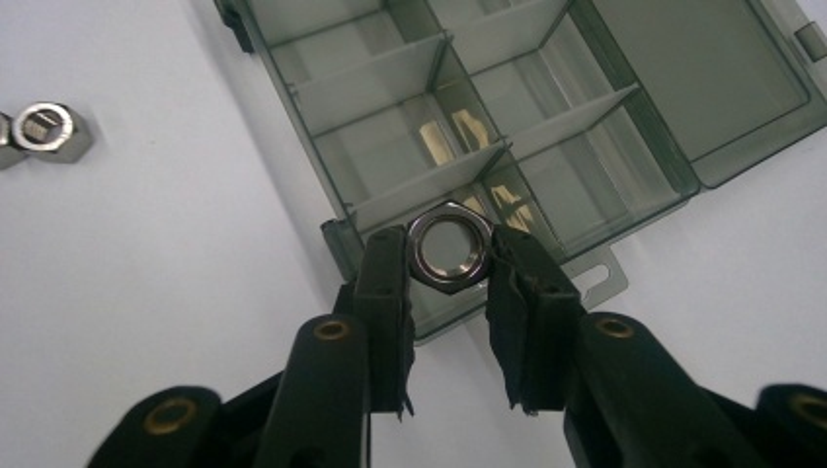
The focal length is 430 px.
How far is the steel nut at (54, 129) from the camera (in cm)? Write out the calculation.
Actual size: about 2.2 cm
Edges: (33, 156), (69, 110)
Size in pixels = sqrt((69 - 33)^2 + (156 - 110)^2) = 58 px
Depth = focal length * actual size / size in pixels = 430 * 2.2 / 58 = 16.3 cm
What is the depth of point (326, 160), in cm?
18.7
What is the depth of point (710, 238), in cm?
20.7
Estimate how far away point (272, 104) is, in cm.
19.0
